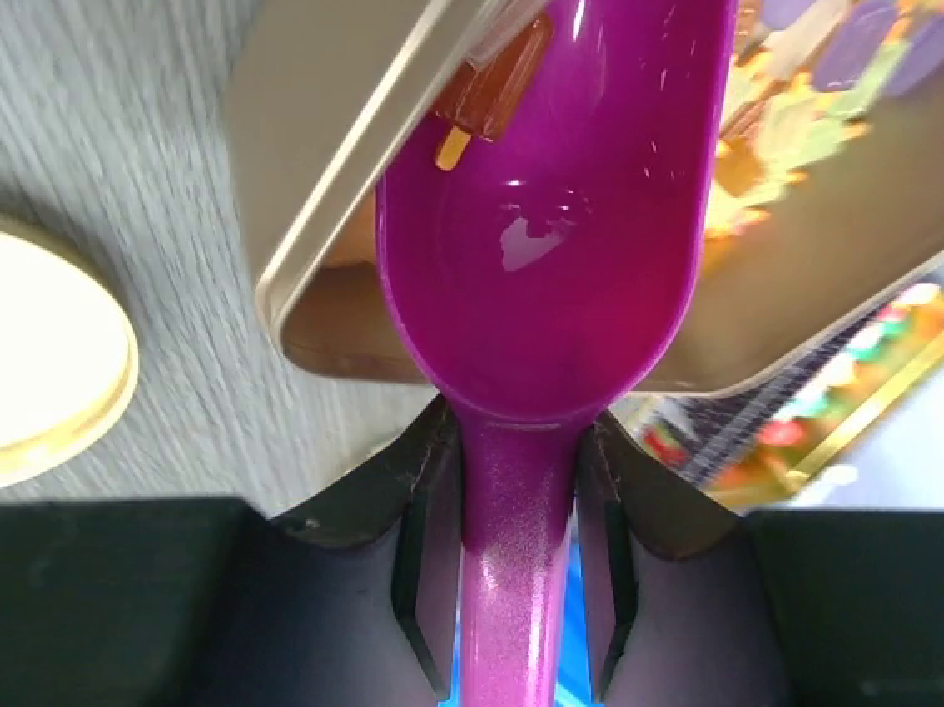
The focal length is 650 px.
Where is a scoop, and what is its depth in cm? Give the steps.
Pixel: (538, 263)
Edges: (387, 297), (669, 341)
Size in pixels = √((669 − 387)² + (341 − 297)²) = 285 px
Actual size ≈ 5.1 cm
Distance = focal length × actual size ÷ size in pixels = 650 × 5.1 ÷ 285 = 11.6 cm
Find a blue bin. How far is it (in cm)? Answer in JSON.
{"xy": [568, 697], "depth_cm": 34.5}
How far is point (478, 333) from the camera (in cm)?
12.4
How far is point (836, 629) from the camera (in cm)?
3.1
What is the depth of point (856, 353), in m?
0.44
